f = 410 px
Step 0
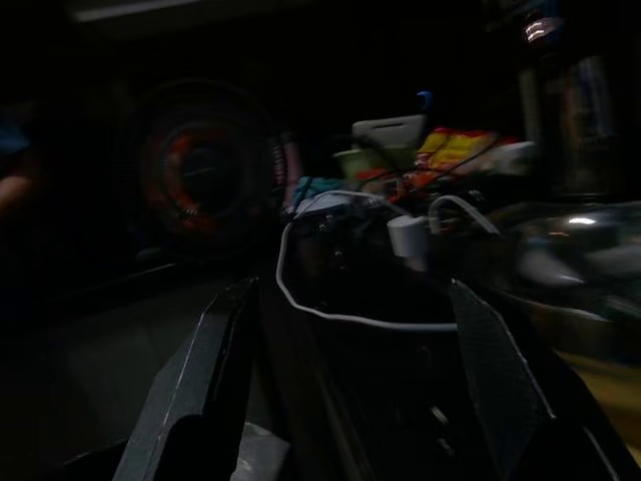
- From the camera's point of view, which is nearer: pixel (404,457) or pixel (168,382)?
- Comparing how far pixel (404,457) and pixel (168,382) are from the camera, the nearer is pixel (168,382).
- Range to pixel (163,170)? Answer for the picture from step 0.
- The camera is separated from pixel (163,170) by 79.5 cm.
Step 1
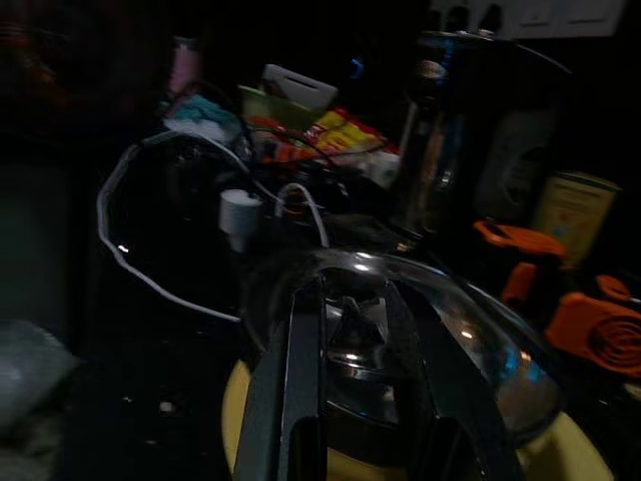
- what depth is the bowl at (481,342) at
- The depth at the bowl at (481,342) is 20.2 cm.
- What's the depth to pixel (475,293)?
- The estimated depth of pixel (475,293) from the camera is 23.6 cm.
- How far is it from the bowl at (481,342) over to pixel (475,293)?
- The real-world distance between the bowl at (481,342) and pixel (475,293) is approximately 4.0 cm.
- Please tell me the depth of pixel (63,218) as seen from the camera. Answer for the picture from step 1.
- The depth of pixel (63,218) is 86.0 cm.
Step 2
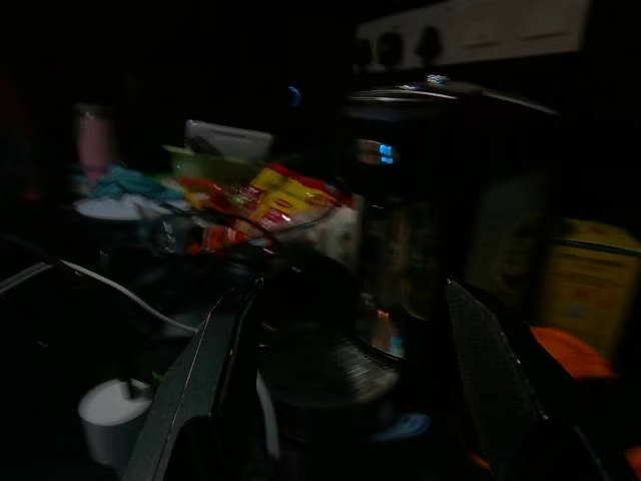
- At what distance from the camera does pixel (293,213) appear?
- Pixel (293,213) appears at a camera distance of 65.1 cm.
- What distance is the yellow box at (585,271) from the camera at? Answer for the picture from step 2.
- Relative to the camera, the yellow box at (585,271) sits at a depth of 34.7 cm.
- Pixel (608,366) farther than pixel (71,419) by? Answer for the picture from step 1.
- Subtracting the depth of pixel (71,419) from that of pixel (608,366) gives 14.6 cm.
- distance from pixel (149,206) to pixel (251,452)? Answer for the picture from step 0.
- Between pixel (149,206) and pixel (251,452), the distance is 53.7 cm.
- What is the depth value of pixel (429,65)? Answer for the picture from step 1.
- Measured from the camera, pixel (429,65) is 39.4 cm away.
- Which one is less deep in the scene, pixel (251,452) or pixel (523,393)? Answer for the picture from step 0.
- Of pixel (523,393) and pixel (251,452), the one nearer the lens is pixel (523,393).
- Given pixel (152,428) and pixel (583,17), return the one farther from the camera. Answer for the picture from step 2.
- Comparing pixel (583,17) and pixel (152,428), the more distant object is pixel (583,17).
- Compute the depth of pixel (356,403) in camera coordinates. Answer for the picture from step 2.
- From where the picture was taken, pixel (356,403) is about 30.1 cm away.
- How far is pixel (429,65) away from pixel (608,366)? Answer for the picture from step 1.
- A straight line from pixel (429,65) to pixel (608,366) would be 31.5 cm long.
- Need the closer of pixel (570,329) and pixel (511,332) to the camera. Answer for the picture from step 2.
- Between pixel (570,329) and pixel (511,332), the lens is nearest to pixel (511,332).
